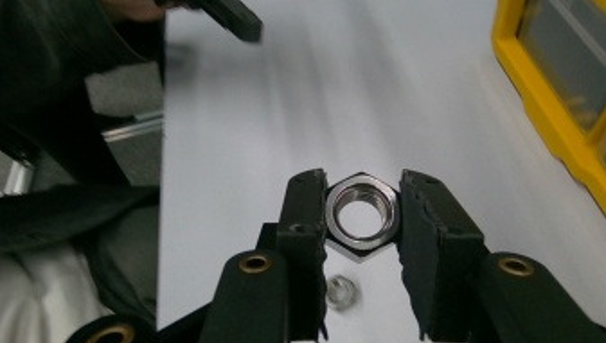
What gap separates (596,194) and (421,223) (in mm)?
239

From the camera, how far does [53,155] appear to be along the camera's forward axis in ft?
1.684

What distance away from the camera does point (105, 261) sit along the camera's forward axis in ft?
1.318

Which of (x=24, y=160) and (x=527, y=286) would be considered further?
(x=24, y=160)

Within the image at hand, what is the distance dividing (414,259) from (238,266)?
0.125 ft

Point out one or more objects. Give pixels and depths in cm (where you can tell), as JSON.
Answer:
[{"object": "organizer", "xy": [563, 126], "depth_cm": 26.9}, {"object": "large steel hex nut", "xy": [360, 211]}]

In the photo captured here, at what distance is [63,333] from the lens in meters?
0.332

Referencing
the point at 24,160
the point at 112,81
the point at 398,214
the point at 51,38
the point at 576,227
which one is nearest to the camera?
the point at 398,214

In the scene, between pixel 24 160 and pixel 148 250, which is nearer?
pixel 148 250

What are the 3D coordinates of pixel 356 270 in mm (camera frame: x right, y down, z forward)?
(38, 69, 269)

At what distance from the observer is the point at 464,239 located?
6.9 cm

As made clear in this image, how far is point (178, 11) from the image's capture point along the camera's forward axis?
0.484m

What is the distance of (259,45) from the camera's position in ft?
1.379

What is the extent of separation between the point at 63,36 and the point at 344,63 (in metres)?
0.249

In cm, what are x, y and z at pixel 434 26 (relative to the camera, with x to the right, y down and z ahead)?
(13.2, -14.6, 38.6)

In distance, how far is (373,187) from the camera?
3.73 inches

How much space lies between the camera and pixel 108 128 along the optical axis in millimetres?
1252

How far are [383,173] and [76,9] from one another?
0.288 m
